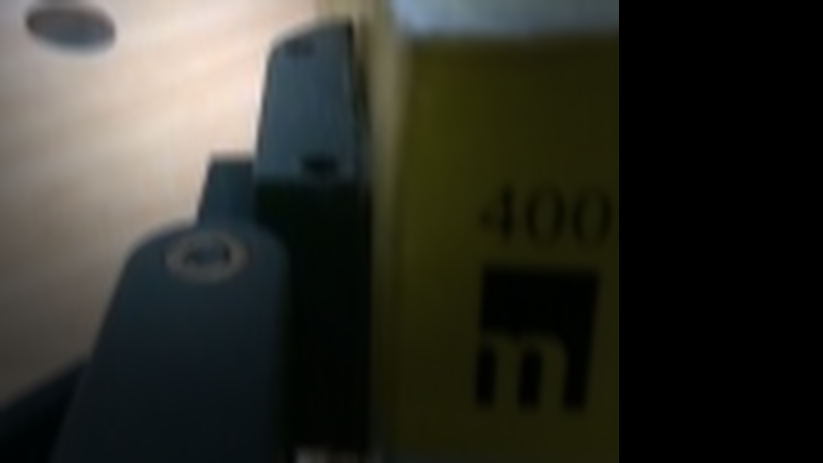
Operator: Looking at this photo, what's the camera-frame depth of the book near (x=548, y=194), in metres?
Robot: 0.057 meters
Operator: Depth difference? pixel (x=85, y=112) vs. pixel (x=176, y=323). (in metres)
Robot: 0.423 meters
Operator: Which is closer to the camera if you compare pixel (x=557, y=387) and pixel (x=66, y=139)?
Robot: pixel (x=557, y=387)
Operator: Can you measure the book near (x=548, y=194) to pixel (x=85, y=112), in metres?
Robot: 0.457 meters
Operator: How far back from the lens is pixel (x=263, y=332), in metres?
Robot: 0.069 meters
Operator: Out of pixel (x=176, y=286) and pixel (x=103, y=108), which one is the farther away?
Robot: pixel (x=103, y=108)
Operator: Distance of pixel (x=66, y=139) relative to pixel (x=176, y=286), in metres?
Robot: 0.416 meters
